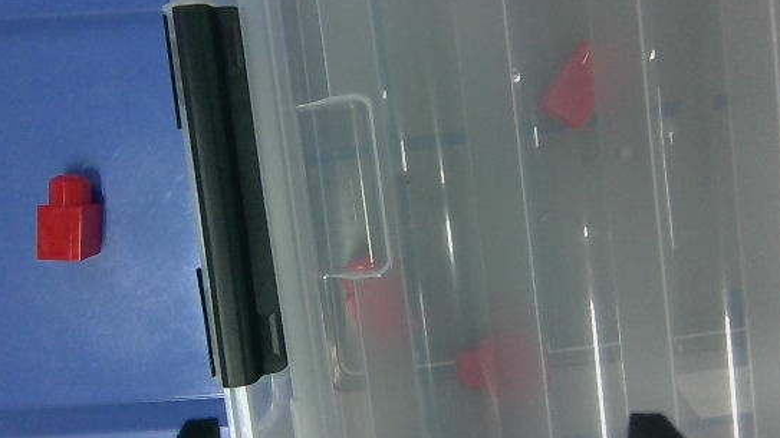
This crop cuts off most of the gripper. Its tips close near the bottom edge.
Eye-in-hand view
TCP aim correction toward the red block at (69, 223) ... Left: 22 centimeters, then up: 0 centimeters
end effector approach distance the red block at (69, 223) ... 29 centimeters
